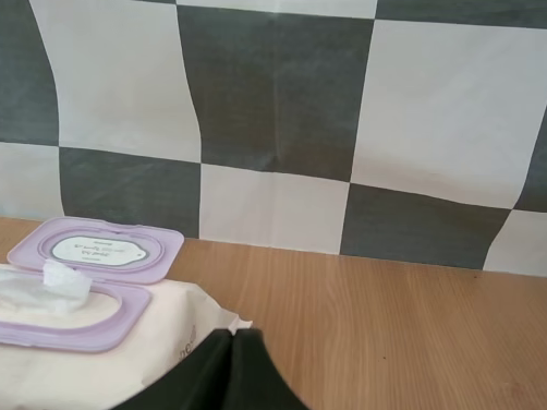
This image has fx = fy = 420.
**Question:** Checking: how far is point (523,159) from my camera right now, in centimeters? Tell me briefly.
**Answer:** 38 cm or so.

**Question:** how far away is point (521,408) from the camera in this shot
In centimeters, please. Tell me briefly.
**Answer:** Depth: 29 cm.

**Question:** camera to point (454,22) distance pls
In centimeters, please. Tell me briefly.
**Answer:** Roughly 34 cm from the viewpoint.

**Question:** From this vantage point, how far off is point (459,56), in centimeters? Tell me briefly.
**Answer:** 35 cm from the camera.

